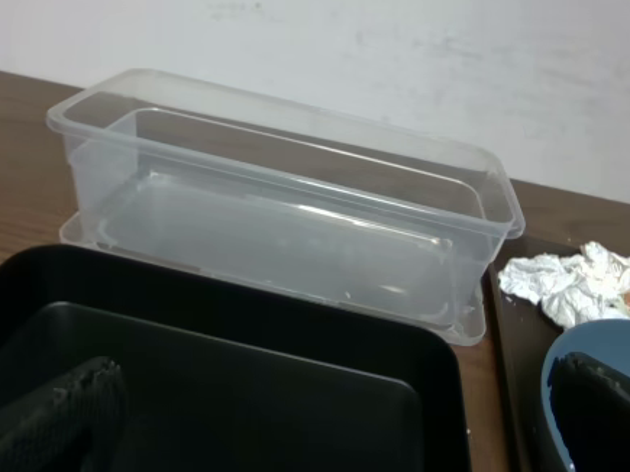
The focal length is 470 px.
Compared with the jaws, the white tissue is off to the right.
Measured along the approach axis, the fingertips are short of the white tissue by 27 cm.
